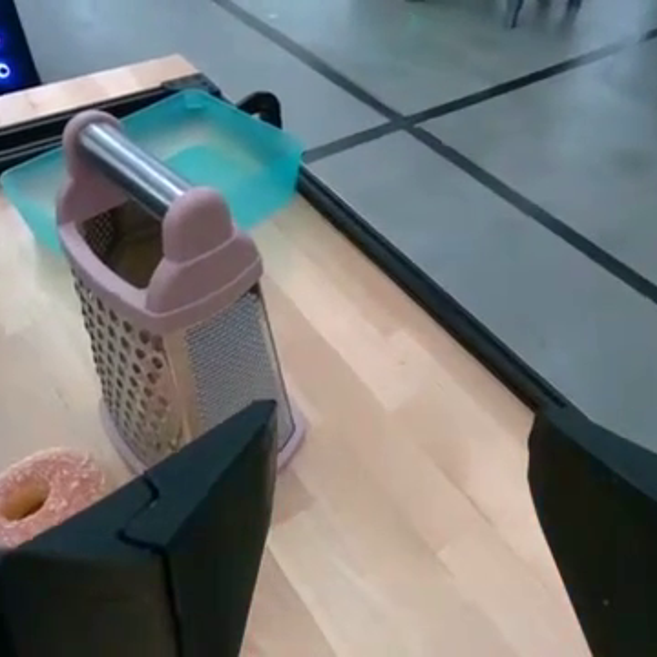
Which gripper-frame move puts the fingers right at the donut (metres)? My fingers reach the donut once I move 0.219 metres left, 0.193 metres down and 0.248 metres forward.
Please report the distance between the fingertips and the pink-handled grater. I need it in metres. The pink-handled grater lies roughly 0.210 metres from the fingertips.
